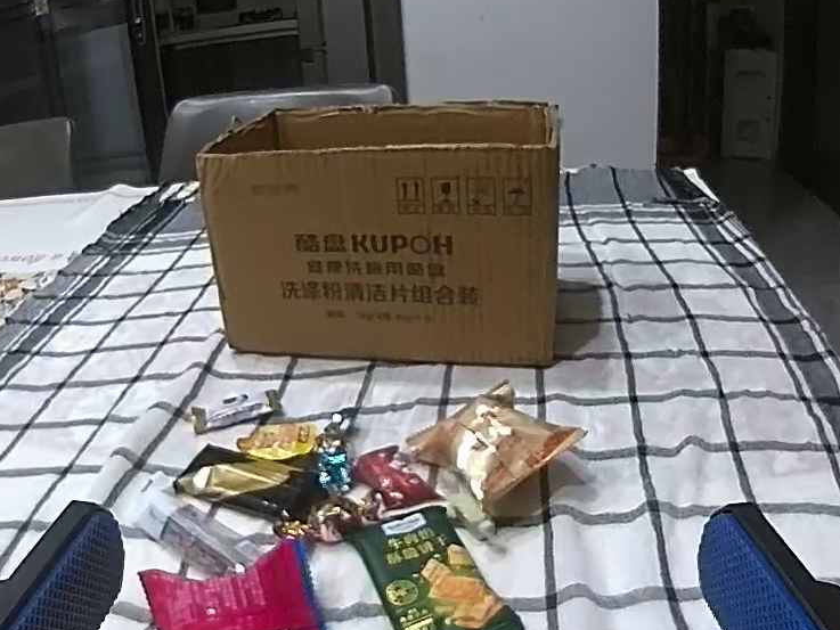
If the robot picked up the green biscuit packet at column 437, row 590, which way would it have to carry it in the image to reach the open brown cardboard box at column 391, row 254, down or up?
Answer:
up
From the camera's point of view, does the open brown cardboard box at column 391, row 254 need to move closer or farther to get to the pink foil snack packet at column 237, row 613?
Answer:
closer
Which way must the black-and-gold bar wrapper move to be centred horizontally in the photo, right or left?
Answer:
right
For the pink foil snack packet at column 237, row 613 to end up at the puffy orange-gold snack bag at column 494, row 442, does it shift right or left?
Answer:
right
